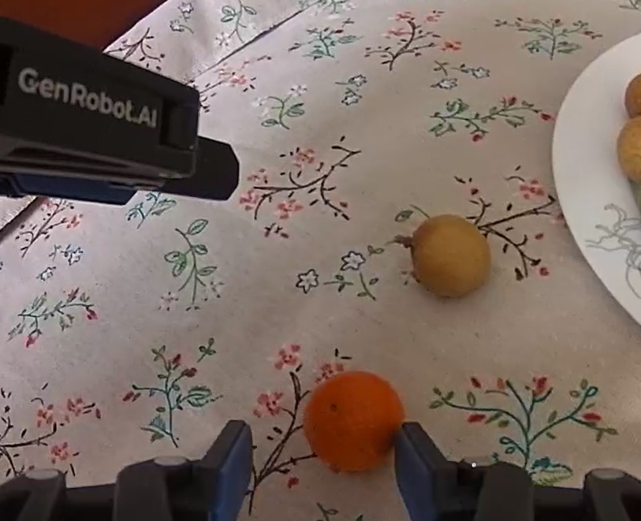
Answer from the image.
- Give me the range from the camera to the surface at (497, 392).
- ~17.7 cm
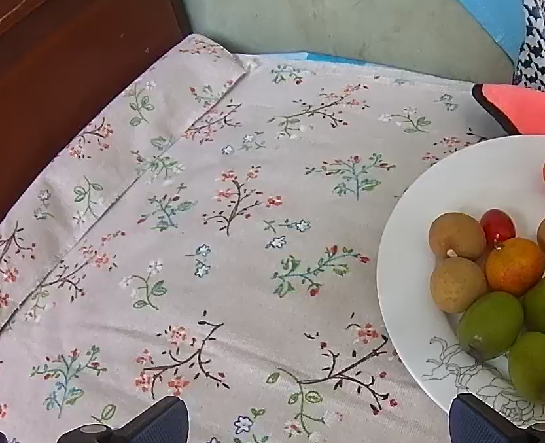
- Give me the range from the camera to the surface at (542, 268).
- ~20.8 cm
